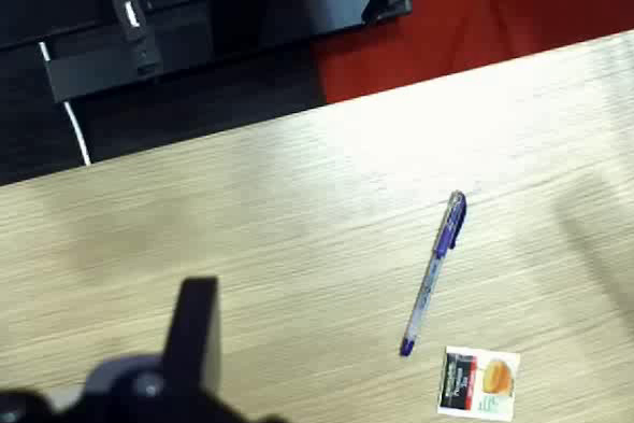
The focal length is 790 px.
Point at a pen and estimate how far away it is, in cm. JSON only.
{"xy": [449, 229], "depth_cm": 65.8}
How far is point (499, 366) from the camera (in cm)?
66.7
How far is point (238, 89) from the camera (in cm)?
136.8
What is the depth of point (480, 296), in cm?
66.4
